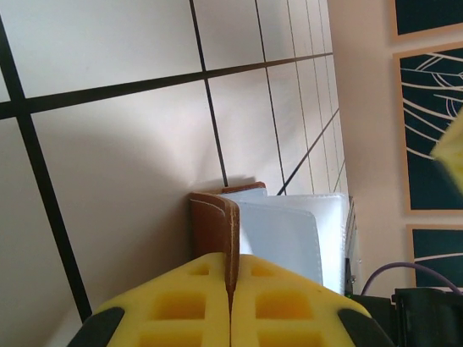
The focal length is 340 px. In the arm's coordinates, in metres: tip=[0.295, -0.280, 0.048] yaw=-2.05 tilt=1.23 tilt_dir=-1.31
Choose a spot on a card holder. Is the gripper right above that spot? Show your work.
Card holder: at (213, 223)
Going straight down, the gripper lands at: (122, 264)
Offset right in the picture ≈ 0.026 m
Offset up in the picture ≈ 0.013 m
Picture right, in the arm's axes = (cos(yaw), sin(yaw)) = (cos(-2.05), sin(-2.05)) = (-0.461, -0.887)
Picture up, in the arm's axes = (-sin(yaw), cos(yaw)) = (0.887, -0.461)
Move = offset right × picture right + offset up × picture up = 0.026 × (-0.461, -0.887) + 0.013 × (0.887, -0.461) = (0.000, -0.029) m
Goal = tip + move = (0.295, -0.280) + (0.000, -0.029) = (0.295, -0.309) m
Length of the move = √(0.000² + (-0.029)²) = 0.029 m
Lined up (within 0.02 m)? 0.029 ≥ 0.02, so no
